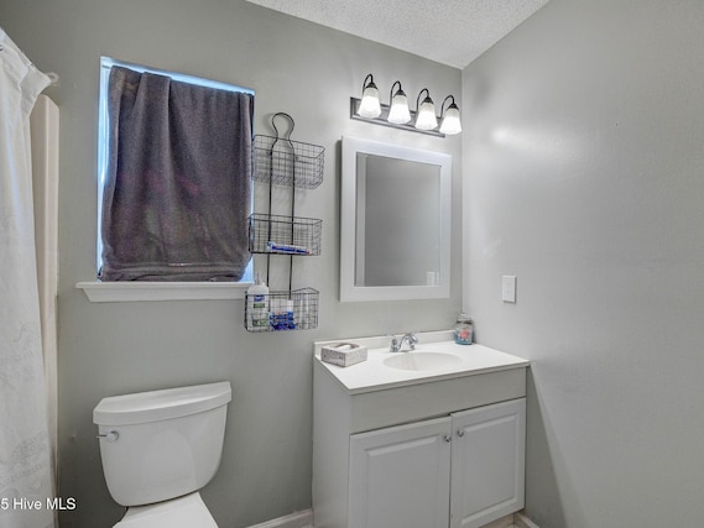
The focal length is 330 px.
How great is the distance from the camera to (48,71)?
4.03 ft

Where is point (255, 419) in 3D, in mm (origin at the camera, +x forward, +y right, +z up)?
(1477, -431, -701)

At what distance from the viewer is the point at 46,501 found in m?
1.04

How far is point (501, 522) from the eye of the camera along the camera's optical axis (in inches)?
59.7

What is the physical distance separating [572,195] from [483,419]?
1018 millimetres

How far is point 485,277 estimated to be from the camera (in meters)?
1.78

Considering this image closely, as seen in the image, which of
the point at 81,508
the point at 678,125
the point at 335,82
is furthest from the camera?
the point at 335,82

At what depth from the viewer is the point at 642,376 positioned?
1094mm

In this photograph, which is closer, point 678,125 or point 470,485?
point 678,125

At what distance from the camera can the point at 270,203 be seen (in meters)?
1.50

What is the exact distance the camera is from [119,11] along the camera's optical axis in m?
1.31

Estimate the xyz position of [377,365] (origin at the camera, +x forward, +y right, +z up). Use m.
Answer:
(1.44, 0.12, -0.45)

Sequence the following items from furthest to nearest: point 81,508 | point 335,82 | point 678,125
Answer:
point 335,82 → point 81,508 → point 678,125

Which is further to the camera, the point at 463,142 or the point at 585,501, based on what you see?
the point at 463,142

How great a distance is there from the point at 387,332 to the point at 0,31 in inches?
68.9

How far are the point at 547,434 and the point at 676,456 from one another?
46 centimetres

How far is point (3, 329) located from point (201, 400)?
0.61 metres

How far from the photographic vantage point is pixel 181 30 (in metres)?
1.39

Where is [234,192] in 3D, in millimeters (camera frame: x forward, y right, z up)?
(1433, -509, 312)

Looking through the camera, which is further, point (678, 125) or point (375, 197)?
point (375, 197)

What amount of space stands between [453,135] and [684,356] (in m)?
1.45

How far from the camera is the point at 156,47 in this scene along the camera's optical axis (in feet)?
4.45

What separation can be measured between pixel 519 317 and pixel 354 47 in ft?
5.25
